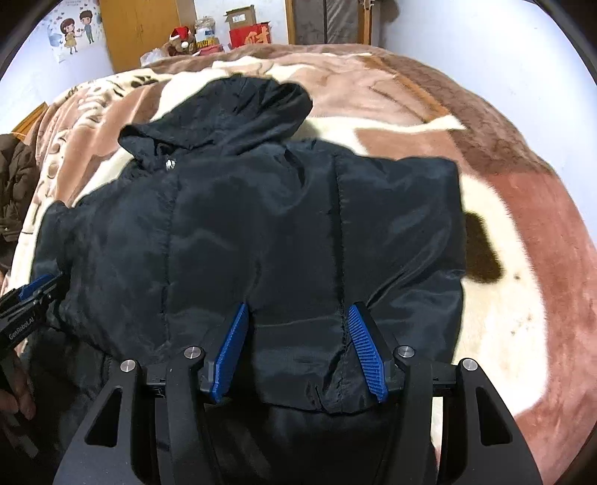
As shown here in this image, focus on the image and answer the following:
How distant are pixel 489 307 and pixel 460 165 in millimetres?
189

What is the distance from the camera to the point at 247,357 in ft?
0.356

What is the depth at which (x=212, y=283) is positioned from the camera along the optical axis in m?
0.119

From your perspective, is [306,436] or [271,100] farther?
[271,100]

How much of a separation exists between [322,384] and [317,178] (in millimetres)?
115

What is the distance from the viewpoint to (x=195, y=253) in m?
0.121

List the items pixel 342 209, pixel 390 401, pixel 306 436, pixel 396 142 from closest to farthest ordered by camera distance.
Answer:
1. pixel 390 401
2. pixel 306 436
3. pixel 342 209
4. pixel 396 142

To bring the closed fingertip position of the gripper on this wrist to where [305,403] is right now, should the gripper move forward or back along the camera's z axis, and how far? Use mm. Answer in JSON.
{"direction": "back", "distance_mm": 33}

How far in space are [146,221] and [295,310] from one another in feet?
0.347

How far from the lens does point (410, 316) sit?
11.0 centimetres

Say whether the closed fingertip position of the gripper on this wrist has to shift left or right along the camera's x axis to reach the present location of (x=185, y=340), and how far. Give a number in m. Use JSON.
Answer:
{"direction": "left", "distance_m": 0.063}

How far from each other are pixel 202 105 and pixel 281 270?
371 mm

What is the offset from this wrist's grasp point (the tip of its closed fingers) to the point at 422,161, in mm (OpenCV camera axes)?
(89, -99, 7)

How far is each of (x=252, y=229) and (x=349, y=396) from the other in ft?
0.341

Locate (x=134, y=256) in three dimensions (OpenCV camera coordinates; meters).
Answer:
(-0.098, 0.004, 0.114)

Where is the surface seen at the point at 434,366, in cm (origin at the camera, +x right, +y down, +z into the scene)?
(5.1, 4.3, 6.6)

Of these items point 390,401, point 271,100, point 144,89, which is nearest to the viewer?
point 390,401

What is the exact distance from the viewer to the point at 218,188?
0.435 ft

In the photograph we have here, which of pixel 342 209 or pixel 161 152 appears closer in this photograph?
pixel 342 209

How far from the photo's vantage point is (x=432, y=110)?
309mm

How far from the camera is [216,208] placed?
5.09 inches

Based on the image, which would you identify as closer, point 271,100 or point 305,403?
point 305,403

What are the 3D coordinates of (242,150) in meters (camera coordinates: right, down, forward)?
(-0.053, -0.098, 0.210)

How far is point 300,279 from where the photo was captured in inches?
4.74

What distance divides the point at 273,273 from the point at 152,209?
0.088 meters

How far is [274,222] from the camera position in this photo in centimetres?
12.8

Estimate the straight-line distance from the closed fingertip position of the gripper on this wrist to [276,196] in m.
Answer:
0.070
